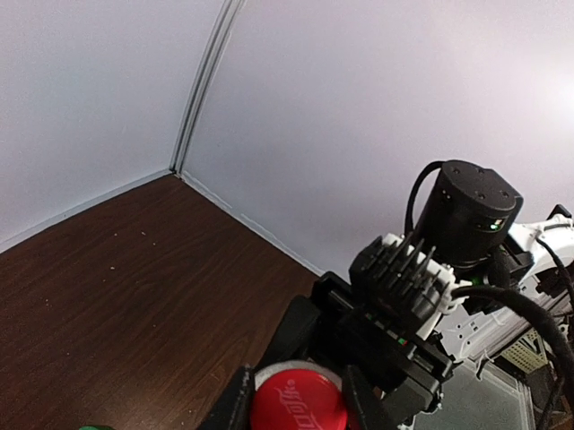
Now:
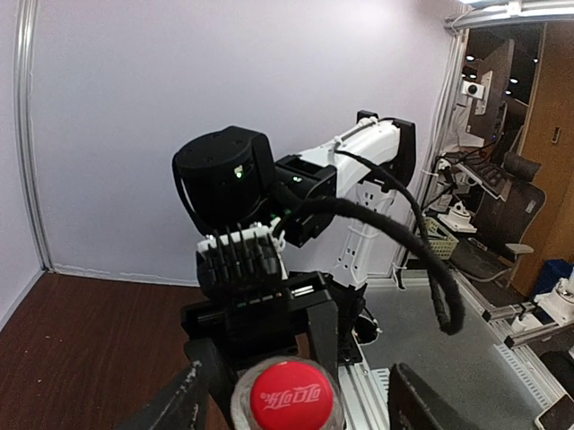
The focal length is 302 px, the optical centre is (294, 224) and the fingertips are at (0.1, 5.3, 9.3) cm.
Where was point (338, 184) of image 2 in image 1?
[526, 273]
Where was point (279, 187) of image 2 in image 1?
[501, 255]
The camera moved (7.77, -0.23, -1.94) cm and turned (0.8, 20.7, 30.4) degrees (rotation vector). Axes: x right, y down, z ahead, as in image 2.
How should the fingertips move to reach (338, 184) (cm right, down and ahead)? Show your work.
In image 1: (526, 273)
Lens distortion: too large to triangulate
Estimated depth ≈ 32.4 cm
Right of the camera = (x − centre x) × depth / focal length = (338 − 294) × 32.4 / 302 = 4.7 cm
Down from the camera = (y − centre y) × depth / focal length = (184 − 224) × 32.4 / 302 = -4.3 cm
Offset = (right, down, depth) − fingertips = (4.7, -4.3, 32.4) − (0.1, 5.3, 9.3) = (4.6, -9.6, 23.1) cm
Between the fingers? no
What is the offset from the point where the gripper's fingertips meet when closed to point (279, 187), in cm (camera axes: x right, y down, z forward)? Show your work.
In image 1: (501, 255)
Lens distortion: too large to triangulate
Estimated depth ≈ 25.2 cm
Right of the camera = (x − centre x) × depth / focal length = (279 − 294) × 25.2 / 302 = -1.3 cm
Down from the camera = (y − centre y) × depth / focal length = (187 − 224) × 25.2 / 302 = -3.1 cm
Offset = (right, down, depth) − fingertips = (-1.3, -3.1, 25.2) − (0.1, 5.3, 9.3) = (-1.4, -8.4, 15.9) cm
Between the fingers? no
